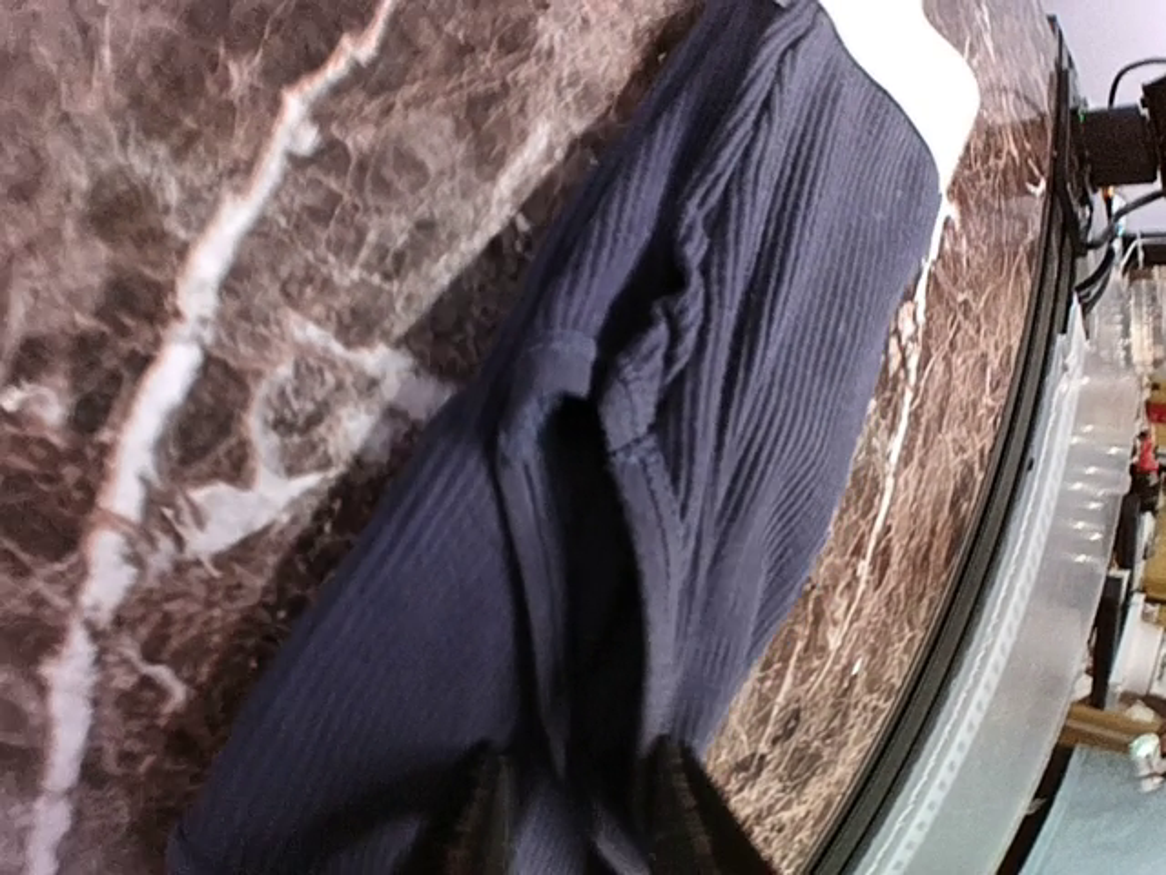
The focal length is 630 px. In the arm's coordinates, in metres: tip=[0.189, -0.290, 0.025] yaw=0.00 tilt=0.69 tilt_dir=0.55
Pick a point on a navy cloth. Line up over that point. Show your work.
Navy cloth: at (766, 329)
Going straight down, the gripper lands at: (582, 771)
Offset right in the picture ≈ 0.031 m
Offset up in the picture ≈ 0.071 m
Picture right, in the arm's axes = (cos(yaw), sin(yaw)) = (cos(0.00), sin(0.00)) = (1.000, 0.000)
Picture up, in the arm's axes = (-sin(yaw), cos(yaw)) = (0.000, 1.000)
Move = offset right · picture right + offset up · picture up = 0.031 · (1.000, 0.000) + 0.071 · (0.000, 1.000) = (0.031, 0.071) m
New position = tip + move = (0.189, -0.290) + (0.031, 0.071) = (0.220, -0.219) m
Distance to move = √(0.031² + 0.071²) = 0.077 m
Lined up already (within 0.02 m)? 0.077 ≥ 0.02, so no
